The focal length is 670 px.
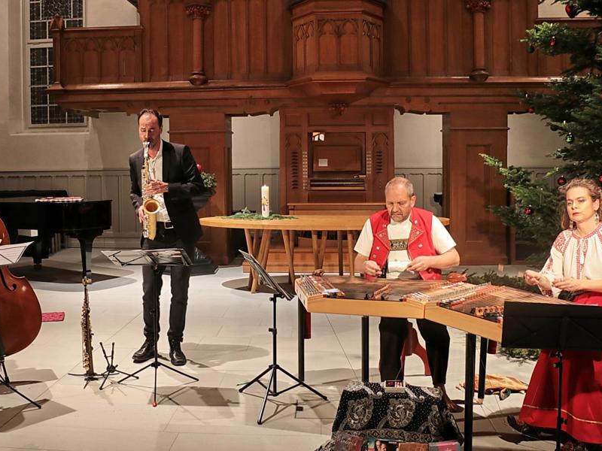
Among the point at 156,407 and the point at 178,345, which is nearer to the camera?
the point at 156,407

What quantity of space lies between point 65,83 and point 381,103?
488cm

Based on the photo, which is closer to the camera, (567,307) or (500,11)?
(567,307)

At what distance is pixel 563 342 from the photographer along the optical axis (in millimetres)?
2760

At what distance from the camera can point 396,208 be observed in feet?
12.9

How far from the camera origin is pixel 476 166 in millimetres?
10075

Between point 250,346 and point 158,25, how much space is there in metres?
6.48

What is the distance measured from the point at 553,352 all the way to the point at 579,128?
7.96ft

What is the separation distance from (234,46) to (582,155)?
6159 millimetres

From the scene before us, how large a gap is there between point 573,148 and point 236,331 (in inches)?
126

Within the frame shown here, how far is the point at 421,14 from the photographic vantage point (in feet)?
32.5

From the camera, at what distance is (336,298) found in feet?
10.9

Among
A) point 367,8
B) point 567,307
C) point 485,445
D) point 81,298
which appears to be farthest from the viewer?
point 367,8

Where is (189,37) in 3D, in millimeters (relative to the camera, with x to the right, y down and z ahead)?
(-1695, -2859, 10164)

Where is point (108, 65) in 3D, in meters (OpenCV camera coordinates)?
(-2.96, -2.47, 10.28)

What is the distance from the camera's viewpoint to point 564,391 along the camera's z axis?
3.31 metres

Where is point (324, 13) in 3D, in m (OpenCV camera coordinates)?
(0.32, -2.92, 9.25)

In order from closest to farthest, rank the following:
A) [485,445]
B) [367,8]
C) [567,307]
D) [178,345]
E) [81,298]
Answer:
[567,307], [485,445], [178,345], [81,298], [367,8]

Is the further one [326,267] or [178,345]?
[326,267]

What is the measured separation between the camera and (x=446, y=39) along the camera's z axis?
992cm

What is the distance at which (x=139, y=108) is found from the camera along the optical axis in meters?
10.4

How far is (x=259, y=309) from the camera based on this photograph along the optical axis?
278 inches

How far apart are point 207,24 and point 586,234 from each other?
26.0 feet
